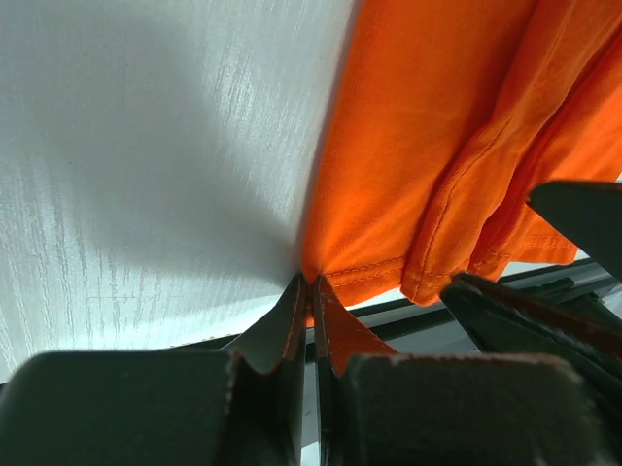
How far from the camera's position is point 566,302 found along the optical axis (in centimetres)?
39.4

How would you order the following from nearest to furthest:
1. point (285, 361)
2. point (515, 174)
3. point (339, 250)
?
point (285, 361) < point (339, 250) < point (515, 174)

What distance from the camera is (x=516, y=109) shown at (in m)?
0.132

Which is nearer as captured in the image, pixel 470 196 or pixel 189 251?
pixel 189 251

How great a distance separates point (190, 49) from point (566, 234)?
0.441 feet

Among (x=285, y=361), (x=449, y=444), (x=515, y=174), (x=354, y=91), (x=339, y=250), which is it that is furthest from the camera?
(x=515, y=174)

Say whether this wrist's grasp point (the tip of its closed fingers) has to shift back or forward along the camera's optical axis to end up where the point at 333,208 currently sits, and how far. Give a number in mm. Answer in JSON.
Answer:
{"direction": "back", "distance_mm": 23}

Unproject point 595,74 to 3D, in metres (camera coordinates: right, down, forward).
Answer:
(0.111, -0.063, 0.146)

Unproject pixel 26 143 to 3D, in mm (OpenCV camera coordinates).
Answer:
(-55, -19, 75)

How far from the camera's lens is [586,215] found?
125 millimetres

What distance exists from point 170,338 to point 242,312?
0.027 m

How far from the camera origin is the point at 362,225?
140 mm

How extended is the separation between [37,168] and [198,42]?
0.139ft

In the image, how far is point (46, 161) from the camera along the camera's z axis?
0.079m

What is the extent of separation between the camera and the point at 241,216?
4.52 inches

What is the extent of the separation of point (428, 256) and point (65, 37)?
14.1cm

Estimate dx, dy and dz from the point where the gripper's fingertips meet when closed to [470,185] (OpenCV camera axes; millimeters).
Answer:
(65, -38, 1)

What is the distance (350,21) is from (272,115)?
1.11 inches

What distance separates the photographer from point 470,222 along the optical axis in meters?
0.161

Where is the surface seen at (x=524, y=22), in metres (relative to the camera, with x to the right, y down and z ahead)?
(0.067, -0.067, 0.118)

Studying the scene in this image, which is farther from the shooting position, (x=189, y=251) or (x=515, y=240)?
(x=515, y=240)

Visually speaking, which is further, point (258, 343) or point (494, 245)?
point (494, 245)

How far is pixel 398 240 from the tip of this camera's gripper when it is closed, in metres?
0.042

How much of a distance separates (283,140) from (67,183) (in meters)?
0.052

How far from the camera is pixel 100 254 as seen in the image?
0.100 m

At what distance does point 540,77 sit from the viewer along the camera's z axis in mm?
130

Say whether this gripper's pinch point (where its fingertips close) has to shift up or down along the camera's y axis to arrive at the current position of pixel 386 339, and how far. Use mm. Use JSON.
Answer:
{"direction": "down", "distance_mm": 45}
